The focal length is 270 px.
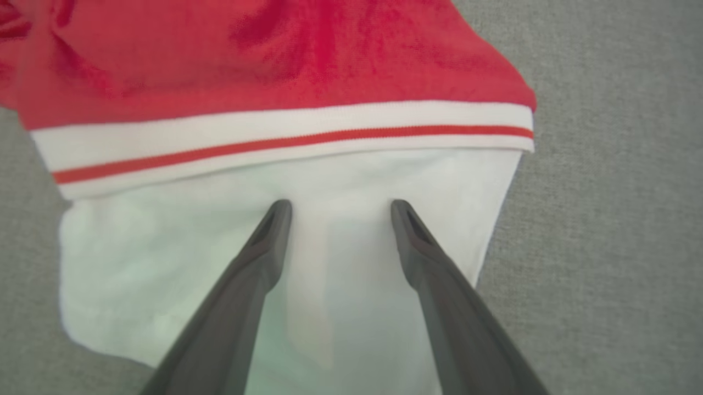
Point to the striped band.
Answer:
(285, 137)

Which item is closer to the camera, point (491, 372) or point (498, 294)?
point (491, 372)

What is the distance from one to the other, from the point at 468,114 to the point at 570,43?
69 mm

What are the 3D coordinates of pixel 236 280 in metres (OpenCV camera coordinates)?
(-0.029, 0.023, 0.068)

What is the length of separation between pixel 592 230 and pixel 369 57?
0.339 ft

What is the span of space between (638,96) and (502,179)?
0.251 ft

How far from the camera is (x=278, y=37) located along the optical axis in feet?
0.289

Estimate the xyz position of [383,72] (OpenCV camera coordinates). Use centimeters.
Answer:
(1.2, -4.2, 9.4)

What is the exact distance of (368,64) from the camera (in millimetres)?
94

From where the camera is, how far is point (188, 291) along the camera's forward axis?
3.55 inches

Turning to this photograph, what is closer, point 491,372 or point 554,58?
point 491,372

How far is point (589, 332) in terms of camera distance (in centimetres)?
9.0

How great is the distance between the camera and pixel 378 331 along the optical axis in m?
0.088

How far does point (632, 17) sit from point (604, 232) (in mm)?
109

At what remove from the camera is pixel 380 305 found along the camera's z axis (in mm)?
89

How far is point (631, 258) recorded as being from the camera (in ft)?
0.309

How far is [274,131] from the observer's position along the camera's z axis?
93 millimetres

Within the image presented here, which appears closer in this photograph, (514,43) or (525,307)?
(525,307)
